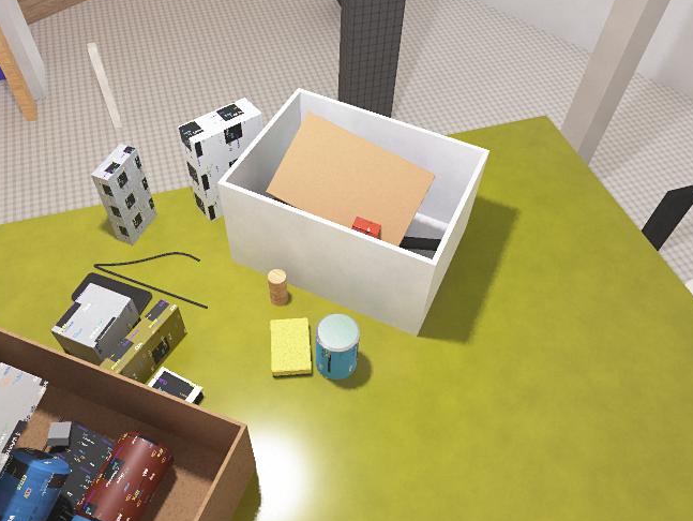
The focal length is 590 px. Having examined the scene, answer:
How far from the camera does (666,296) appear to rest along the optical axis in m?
1.187

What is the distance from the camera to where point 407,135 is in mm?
1150

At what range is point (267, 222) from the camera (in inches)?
41.17

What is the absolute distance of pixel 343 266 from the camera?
41.07 inches

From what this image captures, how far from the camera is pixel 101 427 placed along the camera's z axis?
3.192 ft

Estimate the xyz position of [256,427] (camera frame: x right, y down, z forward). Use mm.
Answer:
(-150, 279, 986)

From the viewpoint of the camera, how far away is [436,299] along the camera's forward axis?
116.0 cm

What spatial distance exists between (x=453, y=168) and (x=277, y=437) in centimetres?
60.2

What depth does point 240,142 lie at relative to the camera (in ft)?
3.810

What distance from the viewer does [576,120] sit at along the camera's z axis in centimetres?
215.1

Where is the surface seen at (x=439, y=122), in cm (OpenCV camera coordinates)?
(43.9, -64.7, 279.3)

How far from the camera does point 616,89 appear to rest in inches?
78.24

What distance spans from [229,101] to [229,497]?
2296mm

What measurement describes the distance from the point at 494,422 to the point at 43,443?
0.745m

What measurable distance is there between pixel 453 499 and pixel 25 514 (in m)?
0.611

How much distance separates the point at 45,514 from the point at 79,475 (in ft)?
0.400

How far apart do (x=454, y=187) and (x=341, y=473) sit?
0.594 m

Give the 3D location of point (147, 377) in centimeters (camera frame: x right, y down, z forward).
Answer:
(-34.5, 20.3, 102.4)
